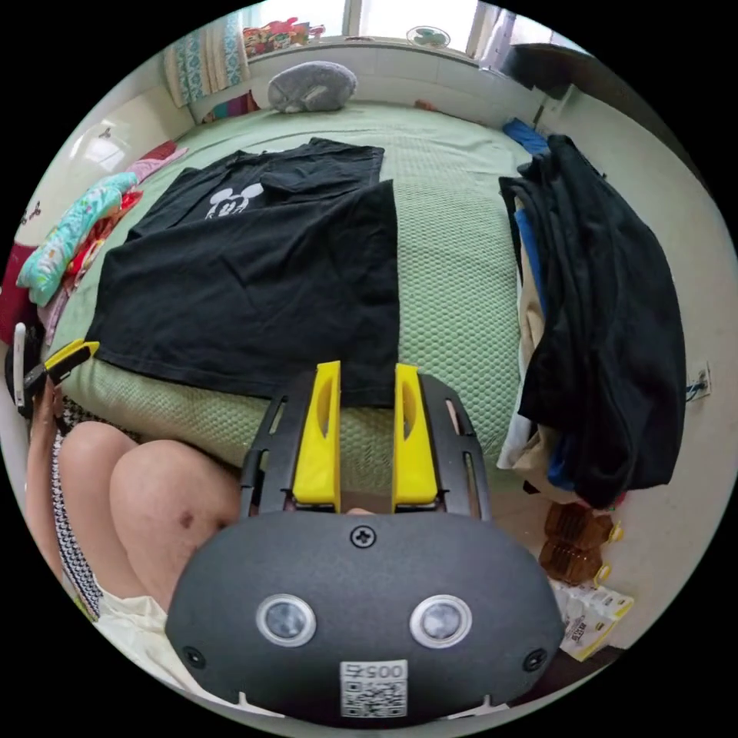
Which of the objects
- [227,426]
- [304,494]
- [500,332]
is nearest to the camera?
[304,494]

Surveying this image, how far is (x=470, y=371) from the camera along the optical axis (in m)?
0.201

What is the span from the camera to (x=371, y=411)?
0.186 m

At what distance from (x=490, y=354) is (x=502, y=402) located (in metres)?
0.051

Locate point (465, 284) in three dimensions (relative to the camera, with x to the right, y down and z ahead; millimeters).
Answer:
(110, -104, 225)

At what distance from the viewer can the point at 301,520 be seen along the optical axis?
0.047 metres

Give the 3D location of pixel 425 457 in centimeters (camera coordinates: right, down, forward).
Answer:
(1.9, 2.9, 7.2)

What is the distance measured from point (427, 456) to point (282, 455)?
0.171 feet

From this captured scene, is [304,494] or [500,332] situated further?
[500,332]

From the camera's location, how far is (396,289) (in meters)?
0.208

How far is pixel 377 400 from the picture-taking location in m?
0.180

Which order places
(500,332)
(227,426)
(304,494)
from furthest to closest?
1. (500,332)
2. (227,426)
3. (304,494)

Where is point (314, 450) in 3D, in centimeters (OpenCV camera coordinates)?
(-2.0, 2.7, 7.3)

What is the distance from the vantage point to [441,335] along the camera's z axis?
208mm

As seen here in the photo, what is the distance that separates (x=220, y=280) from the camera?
0.681ft

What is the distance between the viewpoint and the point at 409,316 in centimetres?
21.1

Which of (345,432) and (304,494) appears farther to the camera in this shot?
(345,432)

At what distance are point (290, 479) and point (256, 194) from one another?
1.353 ft

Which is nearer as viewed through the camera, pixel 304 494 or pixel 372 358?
pixel 304 494

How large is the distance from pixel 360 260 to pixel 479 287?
142mm

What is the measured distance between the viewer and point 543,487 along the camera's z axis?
131 millimetres

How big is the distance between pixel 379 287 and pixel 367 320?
40mm

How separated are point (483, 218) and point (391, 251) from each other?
7.58 inches
